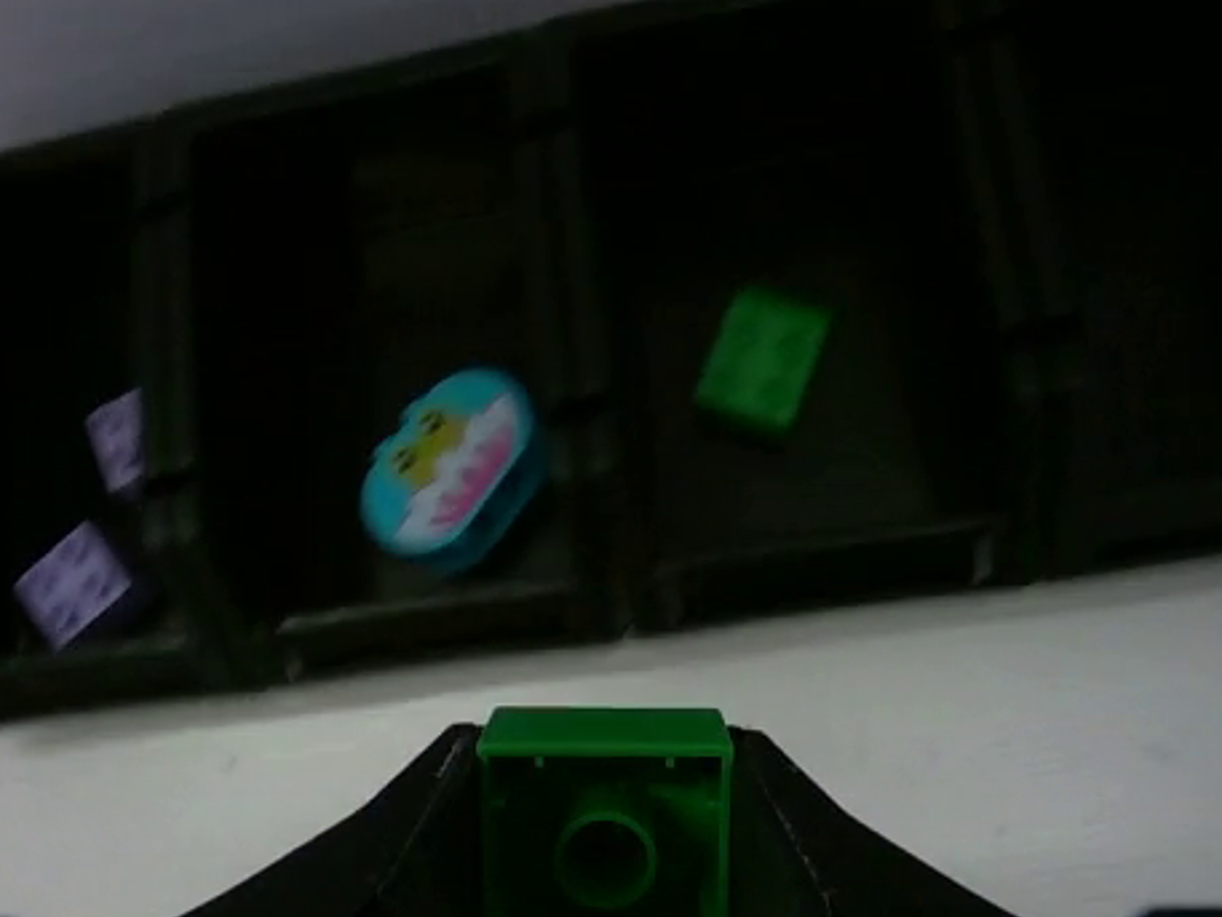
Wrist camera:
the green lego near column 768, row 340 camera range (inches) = 13.4
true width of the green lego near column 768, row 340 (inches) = 1.3
